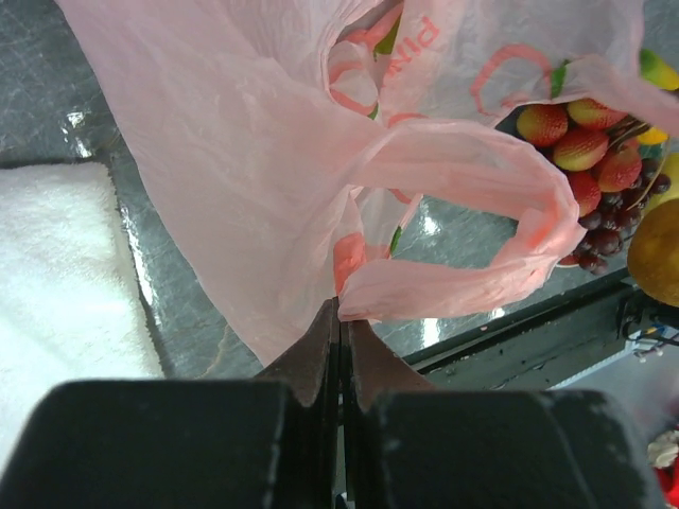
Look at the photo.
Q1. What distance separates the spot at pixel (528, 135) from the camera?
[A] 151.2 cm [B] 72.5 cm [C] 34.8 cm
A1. [C]

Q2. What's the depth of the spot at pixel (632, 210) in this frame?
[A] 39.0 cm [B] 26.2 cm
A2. [A]

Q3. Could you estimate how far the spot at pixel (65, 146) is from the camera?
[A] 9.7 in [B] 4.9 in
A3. [A]

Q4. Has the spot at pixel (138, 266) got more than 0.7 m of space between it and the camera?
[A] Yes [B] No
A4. [B]

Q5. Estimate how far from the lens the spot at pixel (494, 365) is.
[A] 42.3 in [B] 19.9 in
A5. [B]

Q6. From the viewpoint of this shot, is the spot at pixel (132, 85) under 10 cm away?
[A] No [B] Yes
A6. [A]

